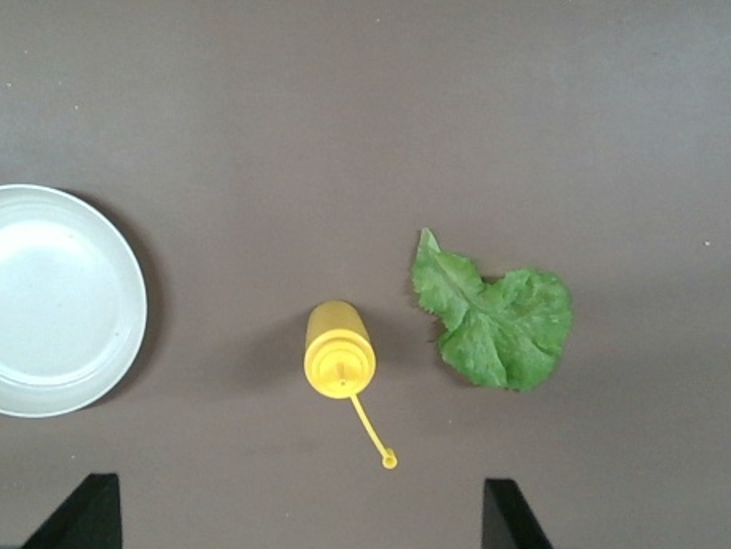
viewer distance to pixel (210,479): 56.4 centimetres
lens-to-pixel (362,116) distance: 53.2 centimetres
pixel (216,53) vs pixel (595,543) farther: pixel (595,543)
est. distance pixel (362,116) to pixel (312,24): 8.7 centimetres
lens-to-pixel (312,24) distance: 52.0 centimetres
